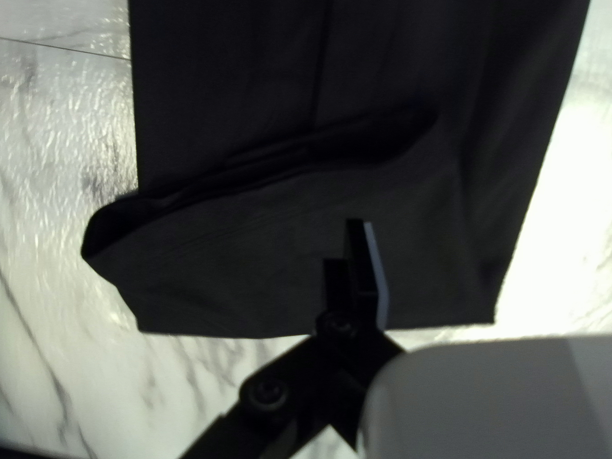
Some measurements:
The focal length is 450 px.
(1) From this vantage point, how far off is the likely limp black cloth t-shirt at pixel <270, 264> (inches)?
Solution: 10.7 in.
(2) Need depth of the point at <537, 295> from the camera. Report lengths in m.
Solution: 0.269 m.
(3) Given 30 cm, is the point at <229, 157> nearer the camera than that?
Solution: Yep.
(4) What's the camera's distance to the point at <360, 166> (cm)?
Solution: 24.1 cm.
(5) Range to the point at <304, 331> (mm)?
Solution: 287 mm.
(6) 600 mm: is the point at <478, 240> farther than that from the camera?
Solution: Nope.
